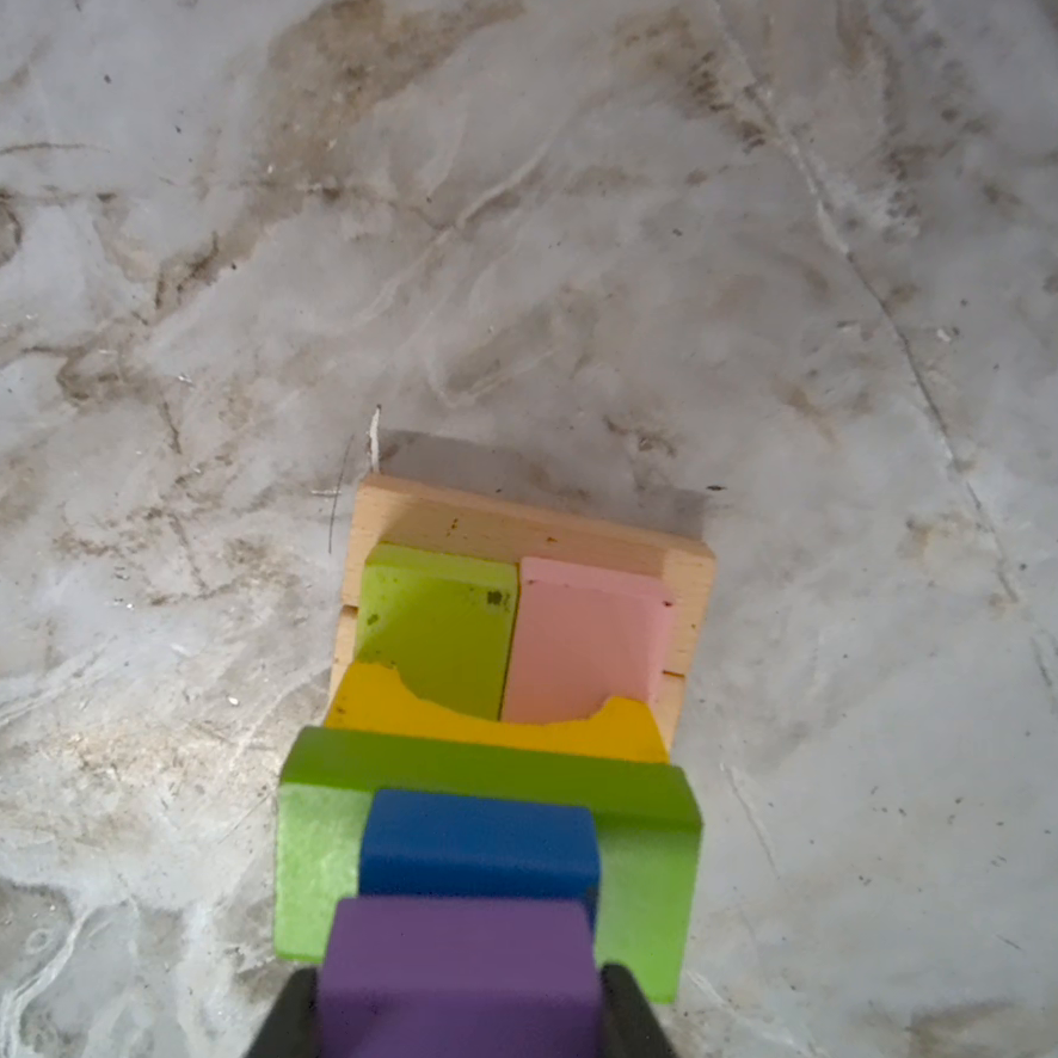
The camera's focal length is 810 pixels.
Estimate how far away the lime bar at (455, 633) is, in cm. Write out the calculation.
True size ≈ 2.9 cm
Edges: (359, 618), (511, 643)
Size in pixels = sqrt((511 - 359)^2 + (643 - 618)^2) = 154 px
Distance from the camera = focal length * true size / size in pixels = 810 * 2.9 / 154 = 15.3 cm
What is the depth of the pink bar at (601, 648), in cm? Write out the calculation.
True size ≈ 2.8 cm
Edges: (512, 637), (662, 657)
Size in pixels = sqrt((662 - 512)^2 + (657 - 637)^2) = 151 px
Distance from the camera = focal length * true size / size in pixels = 810 * 2.8 / 151 = 15.0 cm
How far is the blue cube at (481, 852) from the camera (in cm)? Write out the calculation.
True size ≈ 3.0 cm
Edges: (363, 837), (601, 869)
Size in pixels = sqrt((601 - 363)^2 + (869 - 837)^2) = 240 px
Distance from the camera = focal length * true size / size in pixels = 810 * 3.0 / 240 = 10.1 cm
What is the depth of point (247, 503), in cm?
18.0
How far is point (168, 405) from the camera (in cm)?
17.6
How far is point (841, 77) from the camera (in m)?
0.154
